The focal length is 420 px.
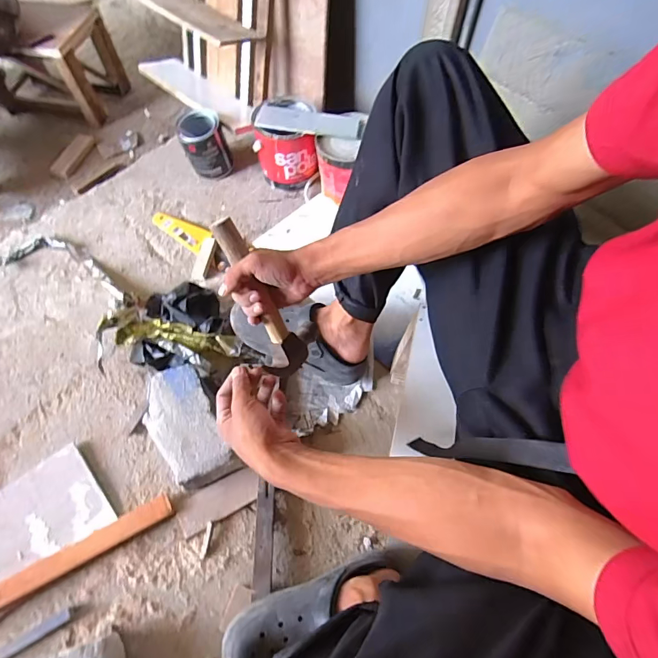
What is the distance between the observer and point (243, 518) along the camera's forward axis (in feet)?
2.333

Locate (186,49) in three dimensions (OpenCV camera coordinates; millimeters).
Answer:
(-374, -734, 1091)

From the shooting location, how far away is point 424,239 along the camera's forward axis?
43.7cm

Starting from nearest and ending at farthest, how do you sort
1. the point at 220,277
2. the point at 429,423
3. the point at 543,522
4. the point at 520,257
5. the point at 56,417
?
1. the point at 543,522
2. the point at 520,257
3. the point at 429,423
4. the point at 56,417
5. the point at 220,277

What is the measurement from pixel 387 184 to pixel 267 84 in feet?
2.246

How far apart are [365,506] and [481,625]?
0.120 metres

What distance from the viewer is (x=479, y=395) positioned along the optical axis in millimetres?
460

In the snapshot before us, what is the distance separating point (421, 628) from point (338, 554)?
1.401 feet

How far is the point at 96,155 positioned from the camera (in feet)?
3.805

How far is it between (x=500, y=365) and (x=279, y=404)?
25.7 centimetres

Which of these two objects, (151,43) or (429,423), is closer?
(429,423)

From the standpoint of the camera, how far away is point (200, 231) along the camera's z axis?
989 mm

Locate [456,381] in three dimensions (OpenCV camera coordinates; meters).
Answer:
(0.159, 0.065, 0.517)

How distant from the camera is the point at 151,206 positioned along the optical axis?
1.049m

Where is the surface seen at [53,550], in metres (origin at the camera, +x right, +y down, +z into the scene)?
(-0.451, 0.364, 0.681)

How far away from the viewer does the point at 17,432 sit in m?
0.785

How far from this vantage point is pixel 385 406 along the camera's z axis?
2.657 feet

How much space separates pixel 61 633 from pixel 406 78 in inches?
35.78

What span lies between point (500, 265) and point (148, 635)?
0.740 meters

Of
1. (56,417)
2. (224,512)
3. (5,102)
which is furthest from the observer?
(5,102)

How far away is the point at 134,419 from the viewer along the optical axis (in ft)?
2.572

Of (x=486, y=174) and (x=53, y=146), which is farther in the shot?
(x=53, y=146)

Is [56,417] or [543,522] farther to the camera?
[56,417]
